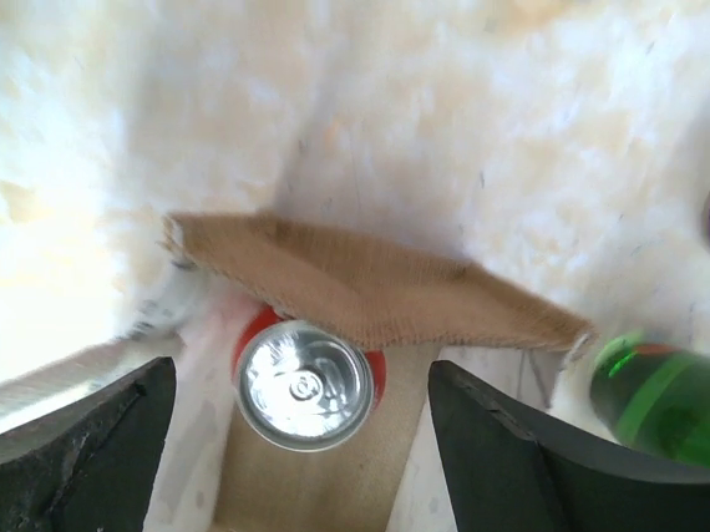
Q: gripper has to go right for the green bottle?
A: yes
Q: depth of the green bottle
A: approx. 24.7 cm
